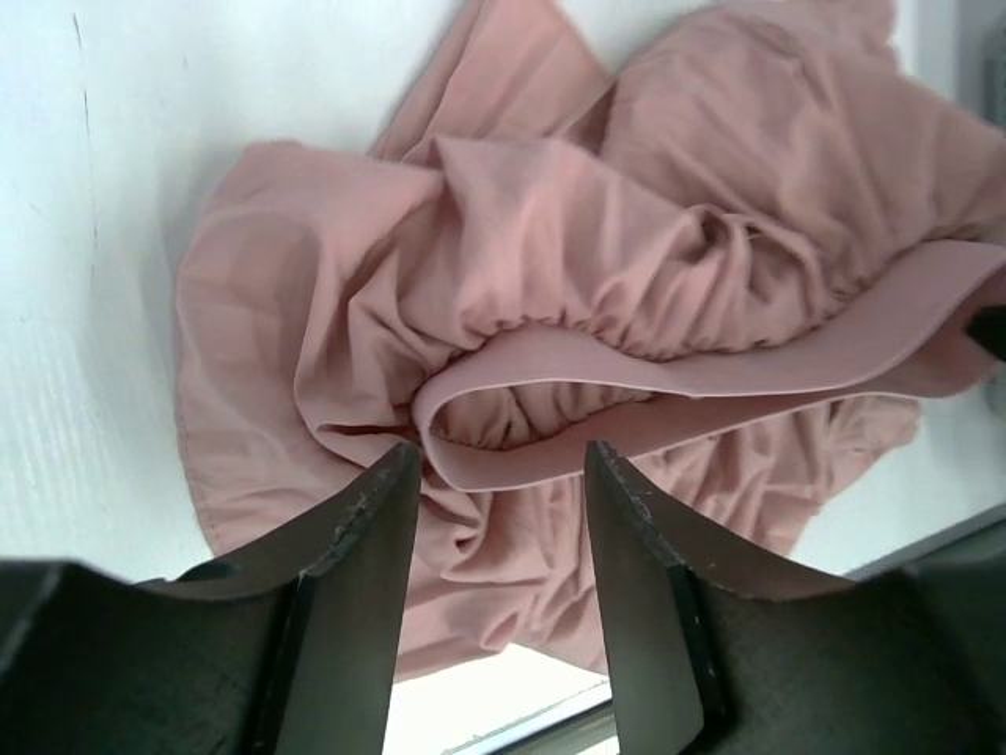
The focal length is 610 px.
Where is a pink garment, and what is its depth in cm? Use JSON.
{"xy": [682, 260], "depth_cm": 23.4}
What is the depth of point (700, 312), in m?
0.237
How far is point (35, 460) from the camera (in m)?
0.211
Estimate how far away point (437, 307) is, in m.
0.203
